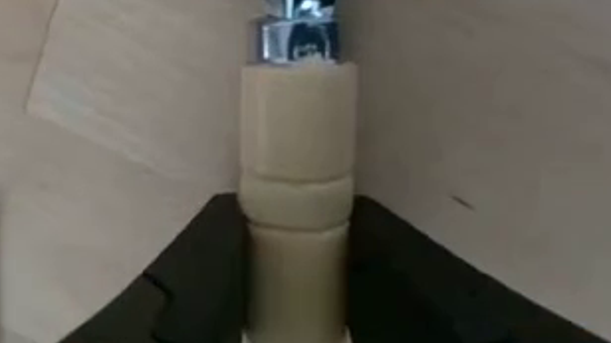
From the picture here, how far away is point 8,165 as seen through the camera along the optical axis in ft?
0.380

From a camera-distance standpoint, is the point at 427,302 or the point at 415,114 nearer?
the point at 427,302

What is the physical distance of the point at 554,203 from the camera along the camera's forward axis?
11.3cm

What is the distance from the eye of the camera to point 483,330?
66mm

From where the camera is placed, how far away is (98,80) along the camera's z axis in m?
0.110

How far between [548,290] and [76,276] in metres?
0.085

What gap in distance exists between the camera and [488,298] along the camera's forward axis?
0.240 ft

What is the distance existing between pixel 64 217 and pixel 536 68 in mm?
87

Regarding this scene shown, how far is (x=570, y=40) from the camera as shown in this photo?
0.342 feet

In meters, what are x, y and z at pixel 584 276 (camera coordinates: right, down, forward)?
(0.046, 0.017, 0.116)

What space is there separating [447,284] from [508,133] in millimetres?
41

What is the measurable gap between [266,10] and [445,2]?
0.028 meters

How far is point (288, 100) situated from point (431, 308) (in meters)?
0.035

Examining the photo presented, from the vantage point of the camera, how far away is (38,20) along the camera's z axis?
0.351 feet

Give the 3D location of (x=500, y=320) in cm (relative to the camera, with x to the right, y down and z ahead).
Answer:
(1.9, 1.5, 6.9)

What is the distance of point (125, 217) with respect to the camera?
118mm

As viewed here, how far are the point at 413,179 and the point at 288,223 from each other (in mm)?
30

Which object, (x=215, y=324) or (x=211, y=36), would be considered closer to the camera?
(x=215, y=324)

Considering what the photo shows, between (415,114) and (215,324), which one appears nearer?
(215,324)

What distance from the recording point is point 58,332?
12.6 centimetres

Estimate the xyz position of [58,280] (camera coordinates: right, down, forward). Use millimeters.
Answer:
(-48, 21, 123)
